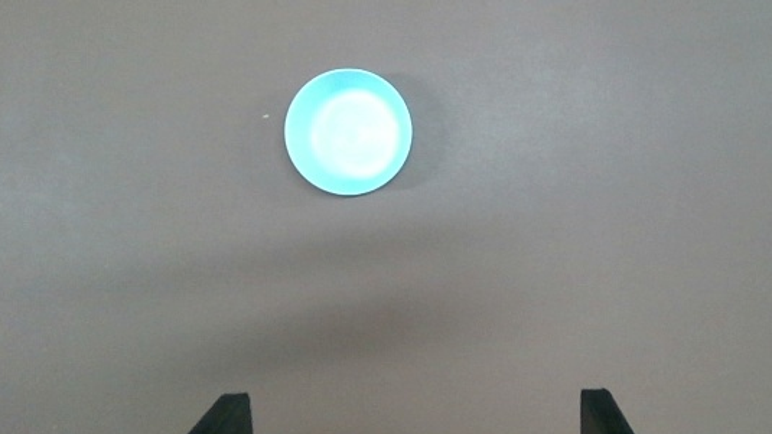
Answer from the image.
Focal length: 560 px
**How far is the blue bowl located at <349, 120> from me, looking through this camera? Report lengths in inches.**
around 22.4 inches

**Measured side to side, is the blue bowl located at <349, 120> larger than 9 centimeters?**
yes

